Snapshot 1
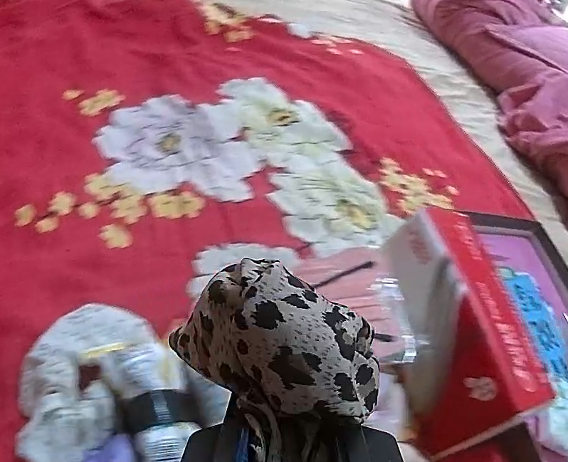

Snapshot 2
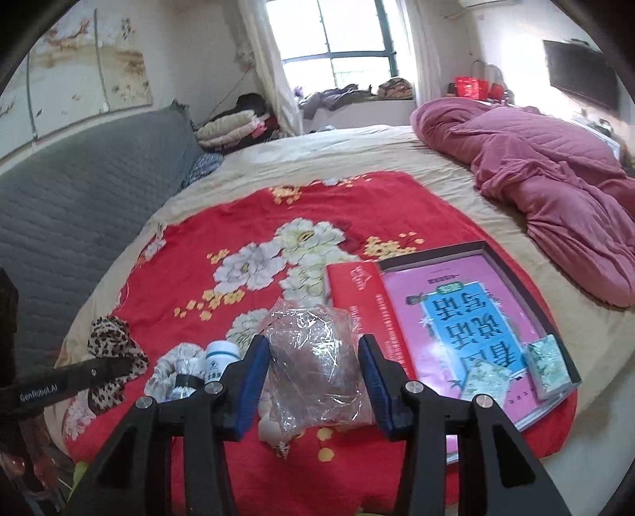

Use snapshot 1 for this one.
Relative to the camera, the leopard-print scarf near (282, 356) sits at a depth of 8.9 centimetres.
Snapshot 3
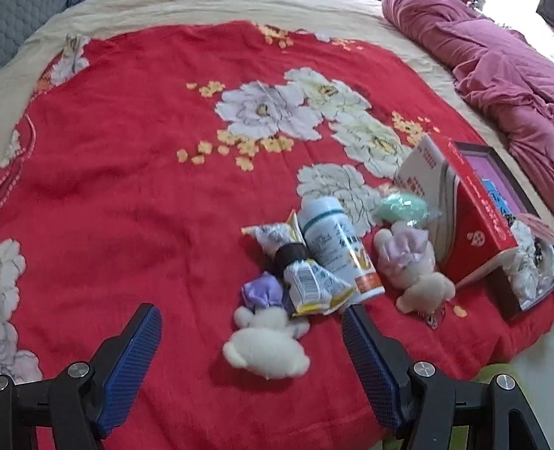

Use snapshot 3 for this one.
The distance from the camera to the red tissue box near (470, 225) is 28.8 centimetres.
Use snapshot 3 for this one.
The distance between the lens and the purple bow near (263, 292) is 24.8 centimetres.
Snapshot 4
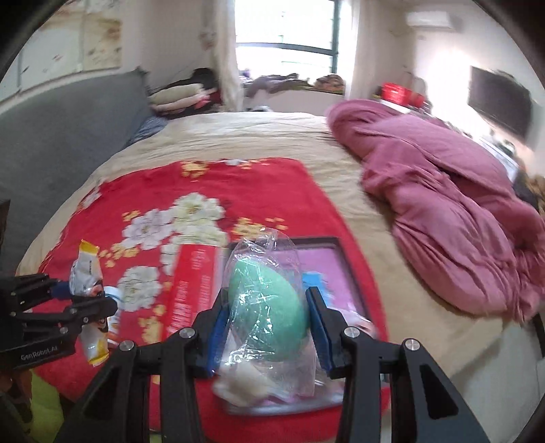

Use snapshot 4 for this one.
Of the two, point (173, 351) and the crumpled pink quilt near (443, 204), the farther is the crumpled pink quilt near (443, 204).
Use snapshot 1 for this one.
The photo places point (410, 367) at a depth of 31.6 centimetres.
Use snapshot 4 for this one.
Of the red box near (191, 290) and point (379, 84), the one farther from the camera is point (379, 84).
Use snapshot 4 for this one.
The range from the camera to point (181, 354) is 6.3 centimetres.
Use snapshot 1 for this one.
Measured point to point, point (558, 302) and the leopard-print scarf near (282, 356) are 52.4 centimetres apart.
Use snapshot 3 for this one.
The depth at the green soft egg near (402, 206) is 32.7 centimetres.
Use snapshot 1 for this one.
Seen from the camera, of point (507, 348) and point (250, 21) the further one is point (250, 21).
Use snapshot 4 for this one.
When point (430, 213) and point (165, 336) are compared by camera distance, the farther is point (430, 213).
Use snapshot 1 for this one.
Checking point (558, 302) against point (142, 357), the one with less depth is point (142, 357).
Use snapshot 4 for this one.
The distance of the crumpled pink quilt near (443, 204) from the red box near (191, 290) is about 53.4 centimetres.
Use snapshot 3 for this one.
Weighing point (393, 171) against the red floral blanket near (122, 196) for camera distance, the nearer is the red floral blanket near (122, 196).
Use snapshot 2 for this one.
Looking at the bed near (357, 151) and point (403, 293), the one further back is the bed near (357, 151).
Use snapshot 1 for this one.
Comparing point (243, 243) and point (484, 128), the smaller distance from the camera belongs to point (243, 243).
